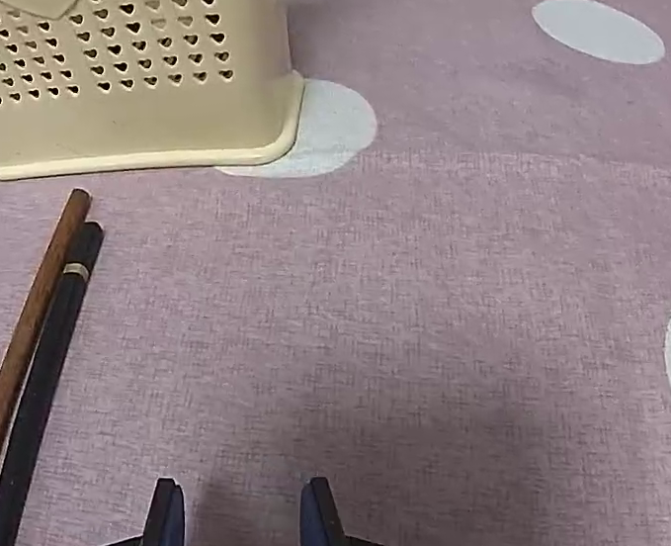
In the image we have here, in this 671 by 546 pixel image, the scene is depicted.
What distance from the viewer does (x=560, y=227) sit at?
191 millimetres

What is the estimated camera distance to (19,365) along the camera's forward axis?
16.5 cm

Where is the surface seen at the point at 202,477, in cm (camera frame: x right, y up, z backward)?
(-3.3, -5.1, -14.3)

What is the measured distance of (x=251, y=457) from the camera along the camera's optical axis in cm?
14.6

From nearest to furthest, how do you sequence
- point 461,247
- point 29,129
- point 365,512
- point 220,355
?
point 365,512 → point 220,355 → point 461,247 → point 29,129

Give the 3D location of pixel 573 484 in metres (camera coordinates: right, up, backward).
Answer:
(0.061, -0.050, -0.137)

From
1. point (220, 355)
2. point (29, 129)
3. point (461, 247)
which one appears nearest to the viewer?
point (220, 355)

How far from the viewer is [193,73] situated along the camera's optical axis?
7.51 inches

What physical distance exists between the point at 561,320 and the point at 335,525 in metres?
0.098

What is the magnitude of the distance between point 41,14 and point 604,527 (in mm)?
218

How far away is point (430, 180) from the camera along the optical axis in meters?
0.207

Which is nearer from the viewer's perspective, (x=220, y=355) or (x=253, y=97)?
(x=220, y=355)

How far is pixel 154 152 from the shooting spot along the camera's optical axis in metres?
0.219

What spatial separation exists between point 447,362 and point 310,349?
0.123ft

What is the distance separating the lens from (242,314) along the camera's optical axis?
0.175 m

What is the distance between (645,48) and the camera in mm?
267

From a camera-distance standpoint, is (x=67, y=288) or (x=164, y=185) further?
(x=164, y=185)

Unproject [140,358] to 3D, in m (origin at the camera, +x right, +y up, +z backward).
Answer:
(-0.056, -0.024, -0.167)

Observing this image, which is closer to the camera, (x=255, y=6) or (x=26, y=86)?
(x=255, y=6)

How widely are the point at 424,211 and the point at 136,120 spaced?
106 millimetres

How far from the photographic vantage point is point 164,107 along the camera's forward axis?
0.663 feet

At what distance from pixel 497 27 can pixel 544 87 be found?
0.055 meters
